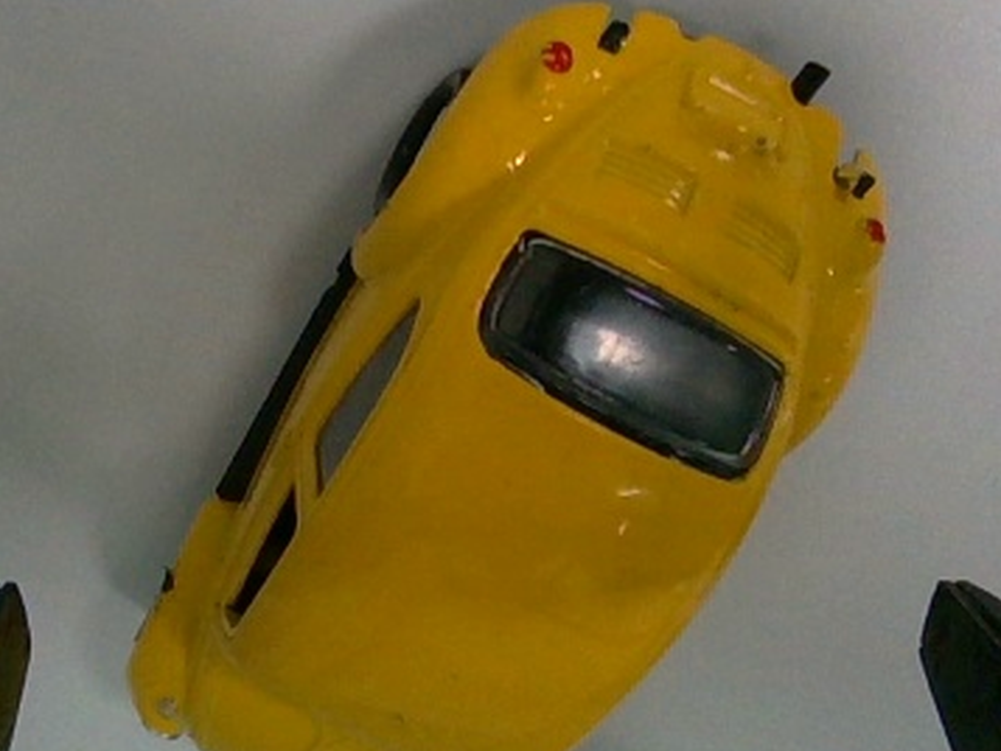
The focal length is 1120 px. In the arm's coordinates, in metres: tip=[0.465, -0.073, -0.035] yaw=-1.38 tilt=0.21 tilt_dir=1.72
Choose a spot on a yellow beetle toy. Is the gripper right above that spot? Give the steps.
Yellow beetle toy: pixel (539, 460)
Going straight down, the gripper lands at: (453, 585)
Gap right in the image ≈ 0.007 m
Gap up in the image ≈ 0.015 m
Image right, in the arm's axes = (cos(yaw), sin(yaw)) = (cos(-1.38), sin(-1.38)) = (0.190, -0.982)
Image up, in the arm's axes = (-sin(yaw), cos(yaw)) = (0.982, 0.190)
Move = gap right × image right + gap up × image up = 0.007 × (0.190, -0.982) + 0.015 × (0.982, 0.190) = (0.016, -0.004) m
New position = tip + move = (0.465, -0.073) + (0.016, -0.004) = (0.481, -0.077) m
Length of the move = √(0.016² + (-0.004)²) = 0.016 m
Lined up (within 0.02 m)? 0.016 < 0.02, so yes
